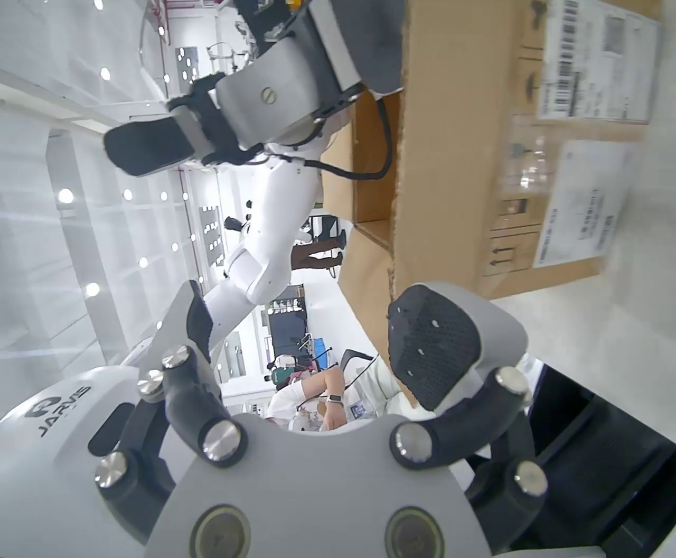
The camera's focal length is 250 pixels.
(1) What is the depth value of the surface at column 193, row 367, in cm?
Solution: 7.7 centimeters.
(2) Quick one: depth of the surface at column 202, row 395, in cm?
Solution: 6.9 centimeters.
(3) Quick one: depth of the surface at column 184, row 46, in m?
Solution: 5.566 meters.
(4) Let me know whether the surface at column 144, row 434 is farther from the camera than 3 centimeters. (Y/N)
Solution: Y.
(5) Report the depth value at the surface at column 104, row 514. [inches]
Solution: 7.7 inches.
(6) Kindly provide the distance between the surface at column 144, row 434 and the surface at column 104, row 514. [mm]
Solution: 254 millimeters.
